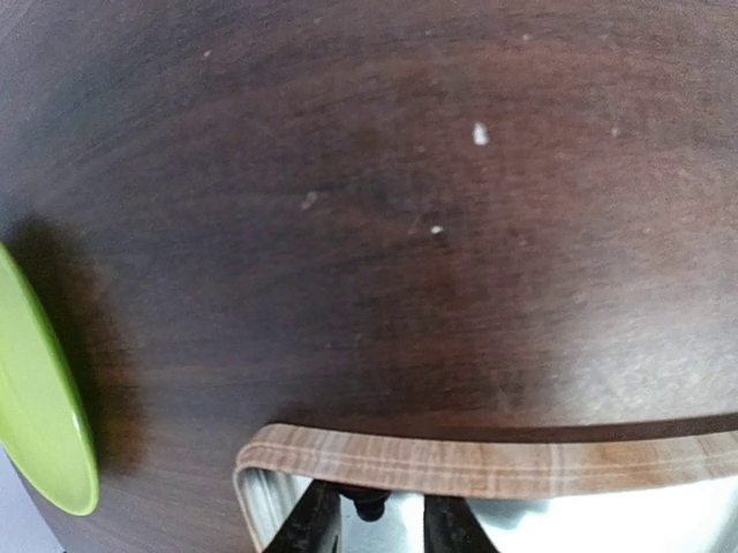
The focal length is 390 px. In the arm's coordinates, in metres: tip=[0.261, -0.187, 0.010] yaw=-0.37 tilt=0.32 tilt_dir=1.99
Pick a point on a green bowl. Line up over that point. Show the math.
Green bowl: pixel (67, 478)
Going straight down, the gripper lands at: (383, 488)
Offset right in the picture ≈ -0.164 m
Offset up in the picture ≈ -0.053 m, after correcting for the viewing angle (in raw pixels, the point is above the landing spot)
Picture right, in the arm's axes = (cos(yaw), sin(yaw)) = (cos(-0.37), sin(-0.37)) = (0.932, -0.362)
Picture up, in the arm's axes = (-sin(yaw), cos(yaw)) = (0.362, 0.932)
Move = offset right × picture right + offset up × picture up = -0.164 × (0.932, -0.362) + (-0.053) × (0.362, 0.932) = (-0.172, 0.010) m
Goal = tip + move = (0.261, -0.187) + (-0.172, 0.010) = (0.089, -0.177) m
Distance to move = √((-0.172)² + 0.010²) = 0.172 m
Lined up before the move (within 0.02 m)? 0.172 ≥ 0.02, so no
